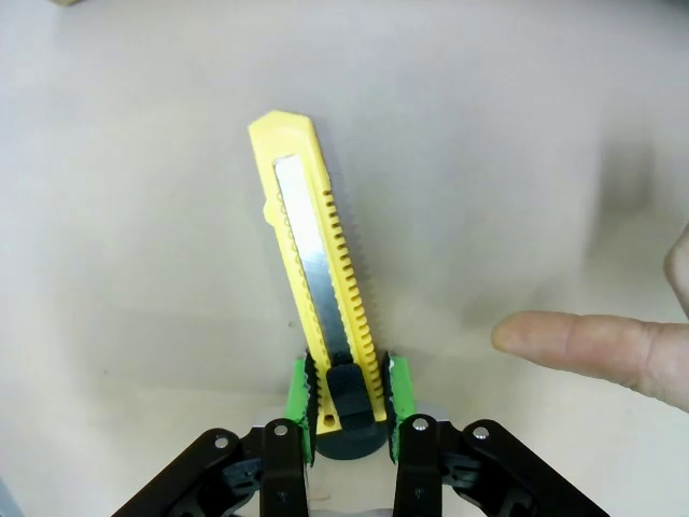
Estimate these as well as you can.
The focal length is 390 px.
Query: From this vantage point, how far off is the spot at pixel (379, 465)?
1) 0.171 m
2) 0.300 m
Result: 1) 0.171 m
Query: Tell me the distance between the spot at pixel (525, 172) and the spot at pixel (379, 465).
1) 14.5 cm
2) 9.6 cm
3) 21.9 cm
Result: 1) 14.5 cm
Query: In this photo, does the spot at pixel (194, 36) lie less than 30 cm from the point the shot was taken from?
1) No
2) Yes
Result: 2) Yes
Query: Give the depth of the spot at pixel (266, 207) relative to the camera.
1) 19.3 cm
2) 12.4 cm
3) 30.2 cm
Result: 2) 12.4 cm
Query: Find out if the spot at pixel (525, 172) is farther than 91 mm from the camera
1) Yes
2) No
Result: 1) Yes
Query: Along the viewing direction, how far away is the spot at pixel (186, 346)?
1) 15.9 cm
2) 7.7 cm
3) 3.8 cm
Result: 1) 15.9 cm
